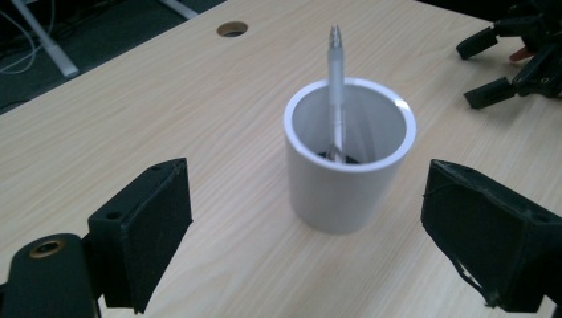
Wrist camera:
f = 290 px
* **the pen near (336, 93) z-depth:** 20.3 cm
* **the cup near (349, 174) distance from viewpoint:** 17.1 cm
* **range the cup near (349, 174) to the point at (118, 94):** 33.8 cm
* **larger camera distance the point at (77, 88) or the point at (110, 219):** the point at (77, 88)
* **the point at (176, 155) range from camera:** 30.5 cm
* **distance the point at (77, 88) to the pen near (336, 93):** 37.1 cm
